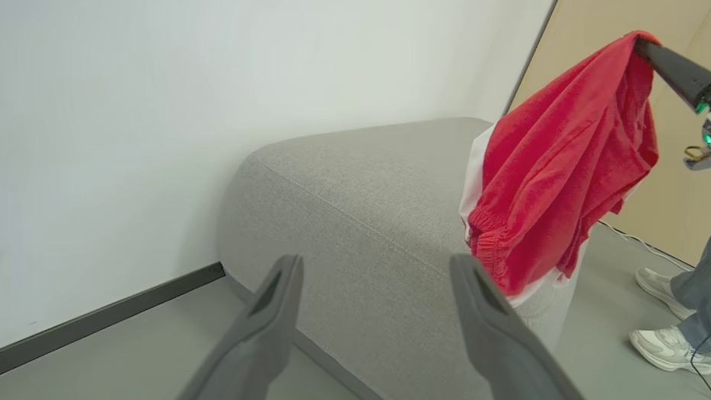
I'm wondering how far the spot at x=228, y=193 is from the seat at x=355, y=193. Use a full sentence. The direct distance between the seat at x=355, y=193 and the spot at x=228, y=193 works out to 9.1 inches.
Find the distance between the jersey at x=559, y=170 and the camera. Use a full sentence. The jersey at x=559, y=170 sits 10.6 inches from the camera.
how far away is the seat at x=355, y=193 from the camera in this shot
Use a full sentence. From the look of it, the seat at x=355, y=193 is 20.7 inches from the camera.
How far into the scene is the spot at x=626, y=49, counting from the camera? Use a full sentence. The distance from the camera to the spot at x=626, y=49 is 10.0 inches.
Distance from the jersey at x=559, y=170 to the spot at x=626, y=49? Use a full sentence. Measured point to point, the spot at x=626, y=49 and the jersey at x=559, y=170 are 3.9 inches apart.
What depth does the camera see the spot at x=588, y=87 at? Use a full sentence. Along the camera's viewing axis, the spot at x=588, y=87 is 10.5 inches out.
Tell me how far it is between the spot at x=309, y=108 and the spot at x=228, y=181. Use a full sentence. The vector from the spot at x=309, y=108 to the spot at x=228, y=181 has a length of 8.2 inches.
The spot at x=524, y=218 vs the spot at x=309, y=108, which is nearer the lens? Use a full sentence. When the spot at x=524, y=218 and the spot at x=309, y=108 are compared by distance to the camera, the closer is the spot at x=524, y=218.
